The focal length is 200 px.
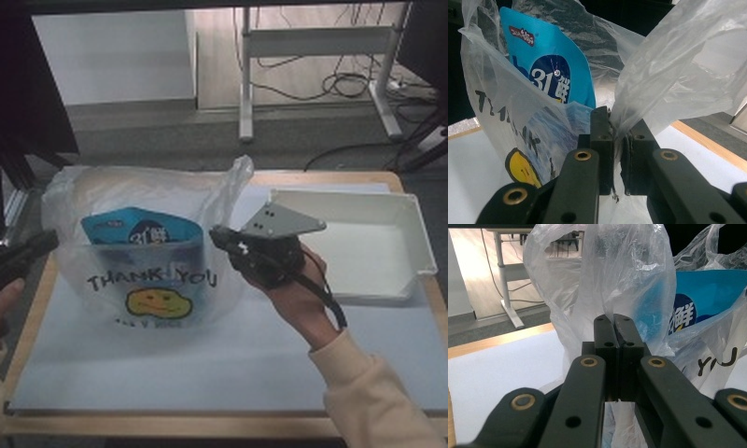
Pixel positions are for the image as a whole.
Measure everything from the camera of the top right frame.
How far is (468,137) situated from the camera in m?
0.41

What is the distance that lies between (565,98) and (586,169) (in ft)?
0.41

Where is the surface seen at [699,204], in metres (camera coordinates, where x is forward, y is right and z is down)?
(0.050, 0.025, 0.023)

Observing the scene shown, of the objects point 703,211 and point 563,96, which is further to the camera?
point 563,96

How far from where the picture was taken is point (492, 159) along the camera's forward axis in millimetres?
365

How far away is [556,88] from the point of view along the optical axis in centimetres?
18.9

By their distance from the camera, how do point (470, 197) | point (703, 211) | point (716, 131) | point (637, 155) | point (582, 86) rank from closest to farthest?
point (703, 211), point (637, 155), point (582, 86), point (470, 197), point (716, 131)

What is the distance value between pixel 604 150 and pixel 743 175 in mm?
424

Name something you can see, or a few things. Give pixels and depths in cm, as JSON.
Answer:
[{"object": "blue packet", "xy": [547, 65], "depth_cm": 18.9}]

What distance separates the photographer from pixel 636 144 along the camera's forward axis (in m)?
0.08

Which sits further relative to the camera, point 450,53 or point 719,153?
point 450,53

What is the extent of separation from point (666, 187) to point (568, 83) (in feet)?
0.45

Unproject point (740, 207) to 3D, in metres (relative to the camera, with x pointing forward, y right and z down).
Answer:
(0.053, 0.038, 0.025)

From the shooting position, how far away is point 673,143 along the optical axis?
0.44m

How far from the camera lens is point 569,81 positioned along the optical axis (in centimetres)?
17.9

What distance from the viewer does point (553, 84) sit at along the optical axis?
191mm

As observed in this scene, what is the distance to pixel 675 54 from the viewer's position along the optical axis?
9.6cm

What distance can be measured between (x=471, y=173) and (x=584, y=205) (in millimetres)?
367
